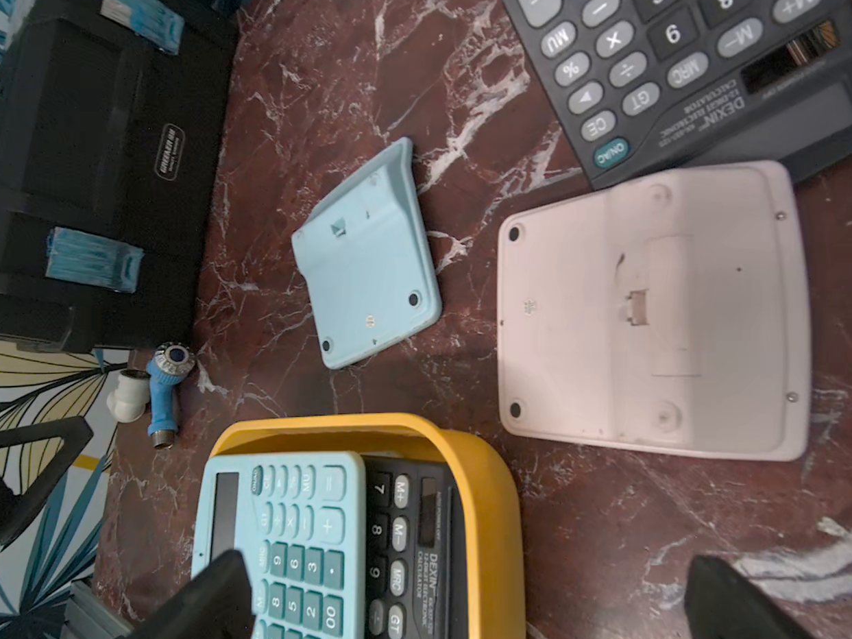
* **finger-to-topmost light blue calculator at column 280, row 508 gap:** 9 in.
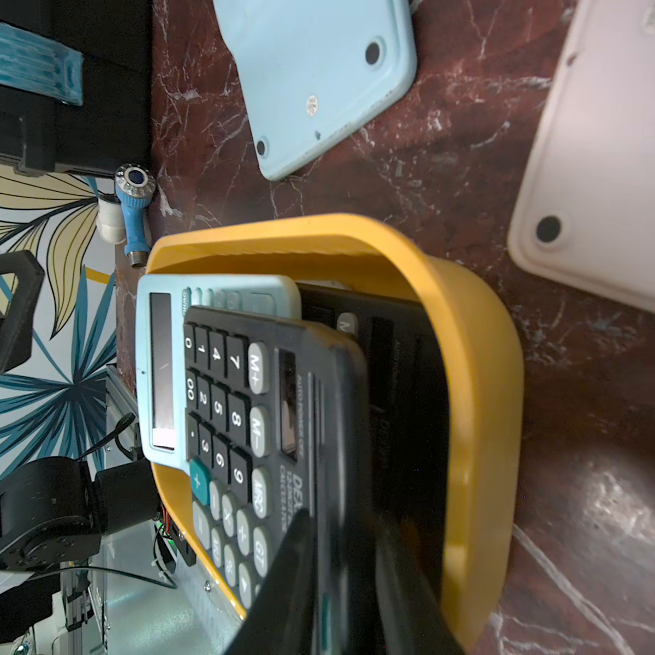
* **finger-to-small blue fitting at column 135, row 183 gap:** 17 in.
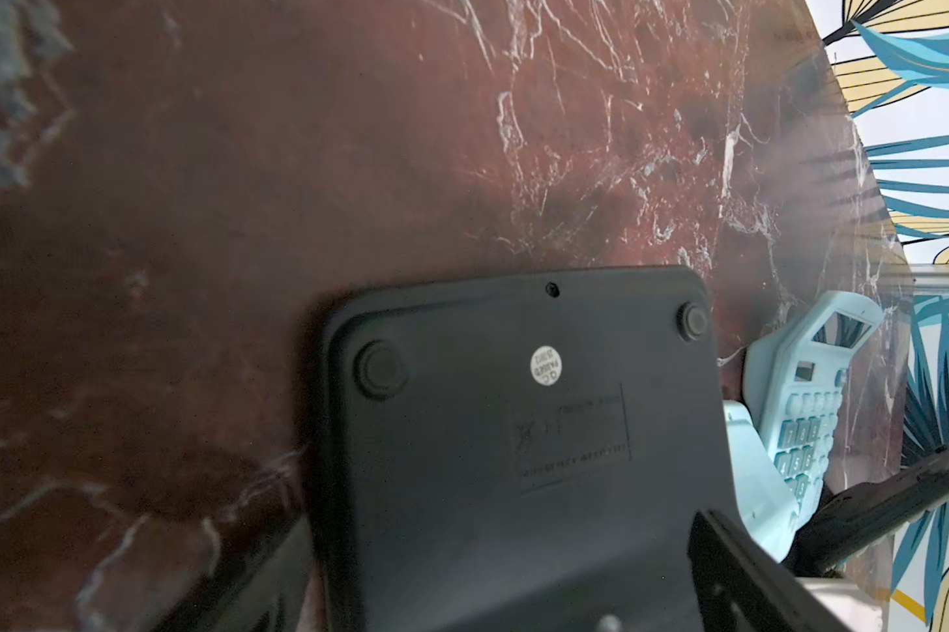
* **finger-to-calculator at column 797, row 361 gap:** 8 in.
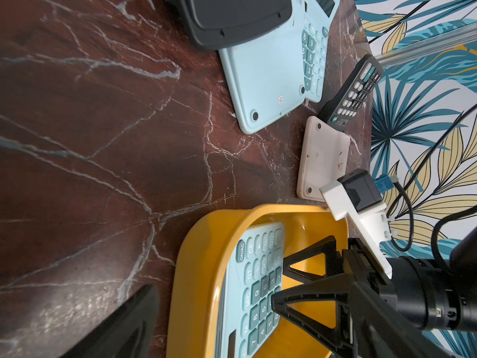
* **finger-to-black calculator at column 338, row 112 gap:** 13 in.
